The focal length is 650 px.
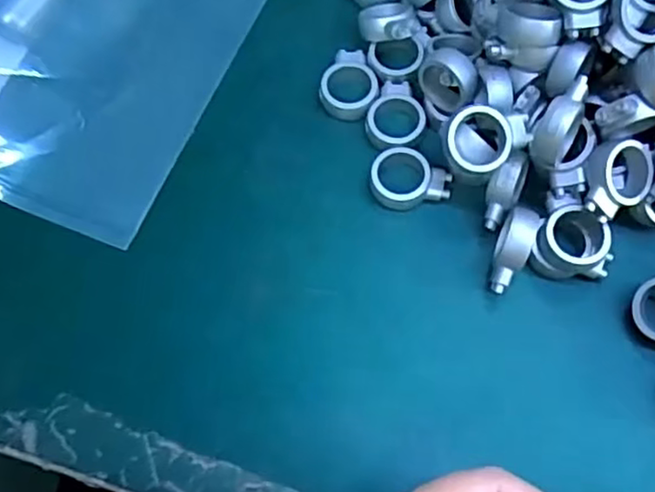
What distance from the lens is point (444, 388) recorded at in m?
0.249

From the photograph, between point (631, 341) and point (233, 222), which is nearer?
point (631, 341)

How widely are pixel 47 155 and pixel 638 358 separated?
0.838ft

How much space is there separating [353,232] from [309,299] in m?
0.035

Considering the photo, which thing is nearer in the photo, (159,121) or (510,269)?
(510,269)

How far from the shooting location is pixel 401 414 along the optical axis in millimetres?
247

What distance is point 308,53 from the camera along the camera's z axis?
0.308 m

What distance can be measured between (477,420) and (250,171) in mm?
140

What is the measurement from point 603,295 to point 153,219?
0.618 feet

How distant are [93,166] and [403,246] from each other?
0.136m

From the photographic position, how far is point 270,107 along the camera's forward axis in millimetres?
298

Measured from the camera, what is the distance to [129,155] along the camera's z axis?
0.955 feet

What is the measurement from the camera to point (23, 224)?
0.277 m

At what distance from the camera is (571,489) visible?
23.4 cm

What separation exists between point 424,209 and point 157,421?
0.135 m

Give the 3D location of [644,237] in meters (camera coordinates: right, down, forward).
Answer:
(0.133, -0.004, 0.264)

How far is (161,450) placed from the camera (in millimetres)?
250

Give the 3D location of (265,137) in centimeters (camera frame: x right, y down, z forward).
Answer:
(-2.7, -4.8, 29.4)

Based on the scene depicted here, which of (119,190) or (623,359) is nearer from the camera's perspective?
(623,359)

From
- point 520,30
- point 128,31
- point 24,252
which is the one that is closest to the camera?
point 520,30

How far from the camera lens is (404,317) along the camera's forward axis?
0.257 meters

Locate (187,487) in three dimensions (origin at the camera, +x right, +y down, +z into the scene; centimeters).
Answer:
(-5.0, 8.7, 24.4)

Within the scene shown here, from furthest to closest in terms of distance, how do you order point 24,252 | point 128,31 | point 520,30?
1. point 128,31
2. point 24,252
3. point 520,30
